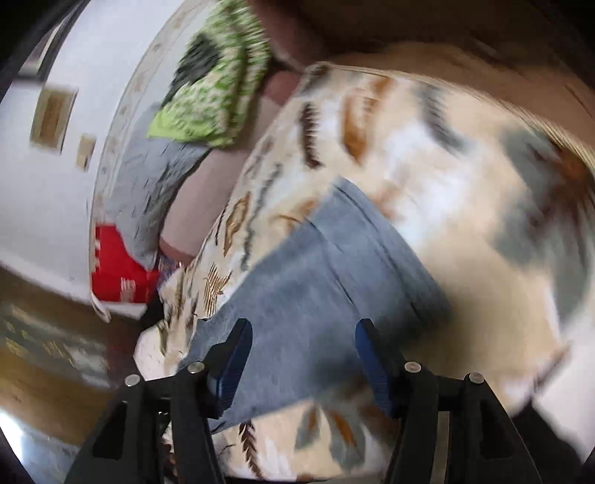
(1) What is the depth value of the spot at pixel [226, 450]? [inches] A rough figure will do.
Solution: ~12 in.
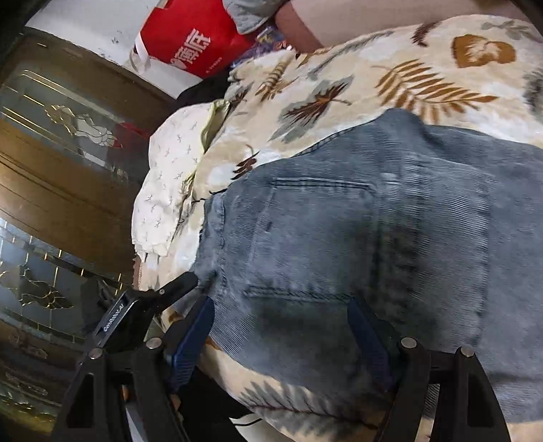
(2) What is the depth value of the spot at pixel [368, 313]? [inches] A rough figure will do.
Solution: ~3 in.
